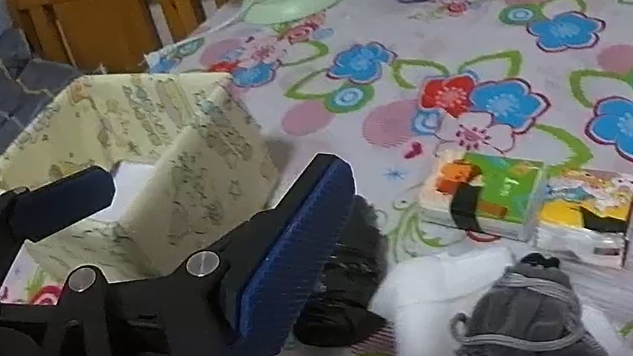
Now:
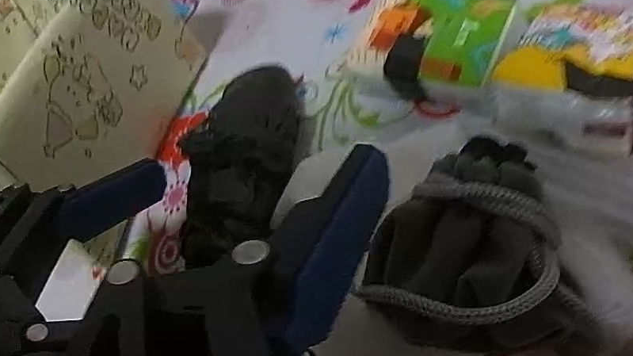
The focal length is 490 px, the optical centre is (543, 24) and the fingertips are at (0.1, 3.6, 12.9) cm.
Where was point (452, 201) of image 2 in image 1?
[521, 288]
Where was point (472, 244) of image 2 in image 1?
[535, 310]
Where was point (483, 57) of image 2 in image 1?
[523, 203]
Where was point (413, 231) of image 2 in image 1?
[500, 304]
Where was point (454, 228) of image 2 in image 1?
[523, 302]
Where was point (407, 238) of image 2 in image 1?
[497, 307]
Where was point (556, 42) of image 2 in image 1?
[575, 197]
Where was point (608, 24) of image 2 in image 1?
[606, 185]
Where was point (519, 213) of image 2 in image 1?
[559, 295]
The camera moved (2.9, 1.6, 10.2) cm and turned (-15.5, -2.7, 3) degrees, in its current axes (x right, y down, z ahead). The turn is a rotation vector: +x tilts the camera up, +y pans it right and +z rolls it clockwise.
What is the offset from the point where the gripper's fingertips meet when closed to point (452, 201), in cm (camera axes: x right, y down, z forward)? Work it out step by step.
Match in image 1: (521, 288)
Lens distortion: noticeable, but triangulation still works here
Without the rotation = (521, 288) rotated by (15.5, 2.7, -3) degrees = (554, 136)
Shift in x = 554 − 452 = 102 px
Pixels from centre = 554 − 543 = 11 px
Depth = (focal length × move right − pixels from centre × move ahead) / shift = (490 × 2.9 − 11 × 10.2) / 102 = (1421 − 112.2) / 102 = 1308.8 / 102 = 12.8 cm
Right of the camera ≈ -2.5 cm
Down from the camera ≈ 4.9 cm
From the fingertips = (right, down, depth) − fingertips = (-2.5, 4.9, 12.8) − (0.1, 3.6, 12.9) = (-2.6, 1.3, -0.1) cm
Would the fingertips close on that exact spot? maybe
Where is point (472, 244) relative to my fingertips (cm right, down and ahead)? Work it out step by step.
Match in image 1: (535, 310)
Lens distortion: too large to triangulate
Estimated depth ≈ 11.5 cm
Right of the camera ≈ -1.8 cm
Down from the camera ≈ 5.6 cm
From the fingertips = (right, down, depth) − fingertips = (-1.8, 5.6, 11.5) − (0.1, 3.6, 12.9) = (-1.9, 2.0, -1.4) cm
Would the fingertips close on that exact spot? maybe
